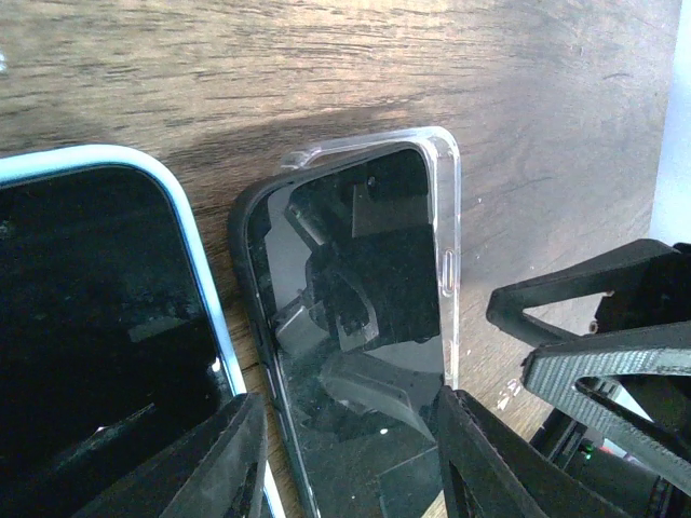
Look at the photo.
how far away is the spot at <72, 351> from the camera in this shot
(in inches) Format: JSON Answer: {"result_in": 3.0}
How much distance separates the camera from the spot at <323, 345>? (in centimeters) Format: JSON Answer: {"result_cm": 11.5}
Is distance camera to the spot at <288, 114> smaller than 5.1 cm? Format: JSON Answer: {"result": false}
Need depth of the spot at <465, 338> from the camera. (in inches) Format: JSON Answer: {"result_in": 8.3}
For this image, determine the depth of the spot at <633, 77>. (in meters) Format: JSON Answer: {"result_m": 0.347}
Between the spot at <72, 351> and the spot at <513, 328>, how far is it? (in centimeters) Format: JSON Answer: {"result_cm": 16.2}
